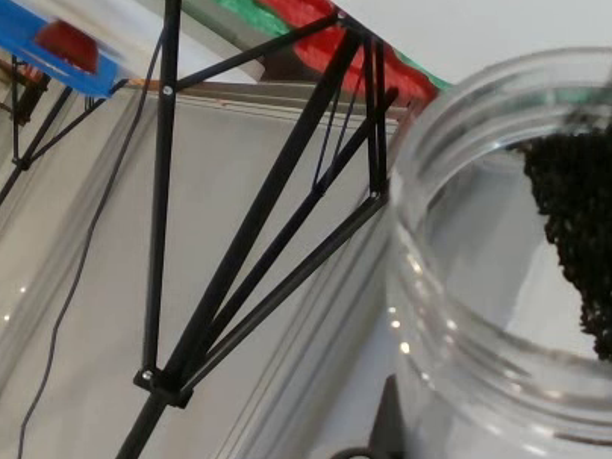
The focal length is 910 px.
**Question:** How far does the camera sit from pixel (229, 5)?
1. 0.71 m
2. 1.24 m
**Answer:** 2

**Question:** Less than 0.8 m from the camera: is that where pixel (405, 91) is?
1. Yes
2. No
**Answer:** 2

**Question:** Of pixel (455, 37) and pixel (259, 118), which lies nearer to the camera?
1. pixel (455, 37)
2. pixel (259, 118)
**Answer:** 1

